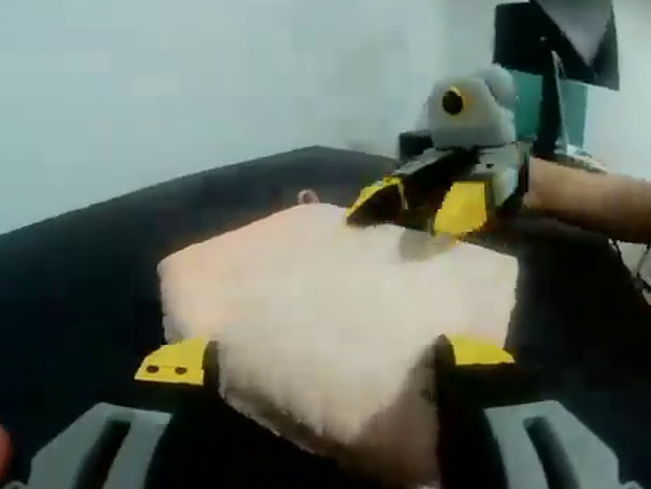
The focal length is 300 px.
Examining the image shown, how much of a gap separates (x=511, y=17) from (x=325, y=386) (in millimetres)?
1200

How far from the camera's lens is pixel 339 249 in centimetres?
18.3

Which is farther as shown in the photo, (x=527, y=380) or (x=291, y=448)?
(x=291, y=448)

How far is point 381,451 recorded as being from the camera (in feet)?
0.263

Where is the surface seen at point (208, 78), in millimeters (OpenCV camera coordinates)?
(-204, -281, 429)

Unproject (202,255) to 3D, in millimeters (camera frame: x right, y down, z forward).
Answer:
(-76, 8, 174)

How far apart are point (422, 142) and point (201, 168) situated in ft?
3.498

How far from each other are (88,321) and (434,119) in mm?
328

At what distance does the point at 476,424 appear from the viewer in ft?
0.206

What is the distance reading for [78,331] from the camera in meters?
0.143

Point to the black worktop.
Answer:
(47, 294)

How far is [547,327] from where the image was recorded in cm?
17.7

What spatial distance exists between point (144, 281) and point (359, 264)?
16.6cm

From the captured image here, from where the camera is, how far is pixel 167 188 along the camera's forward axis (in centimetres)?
40.1

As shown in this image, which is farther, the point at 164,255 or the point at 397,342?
the point at 164,255

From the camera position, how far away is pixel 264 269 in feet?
0.542

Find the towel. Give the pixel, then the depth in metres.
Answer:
[336,315], 0.133 metres

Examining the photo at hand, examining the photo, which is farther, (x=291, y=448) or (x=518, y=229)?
(x=518, y=229)

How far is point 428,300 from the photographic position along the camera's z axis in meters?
0.140
